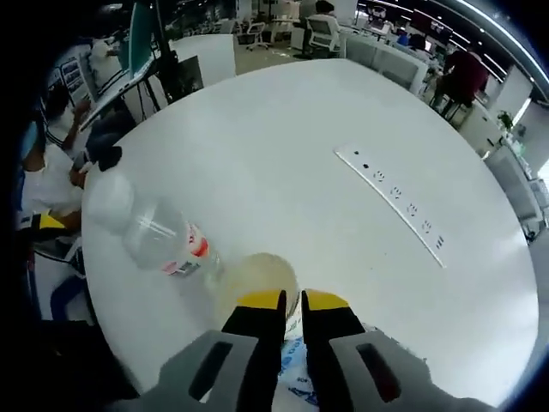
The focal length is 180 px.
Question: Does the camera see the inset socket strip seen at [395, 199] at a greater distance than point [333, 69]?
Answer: no

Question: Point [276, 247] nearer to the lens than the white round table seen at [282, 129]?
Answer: yes

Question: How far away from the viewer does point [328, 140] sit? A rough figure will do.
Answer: approximately 33 cm

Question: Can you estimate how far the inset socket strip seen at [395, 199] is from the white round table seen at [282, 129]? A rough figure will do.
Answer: approximately 25 cm

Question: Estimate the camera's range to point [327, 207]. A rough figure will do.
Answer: approximately 27 cm

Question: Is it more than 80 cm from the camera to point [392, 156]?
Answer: no

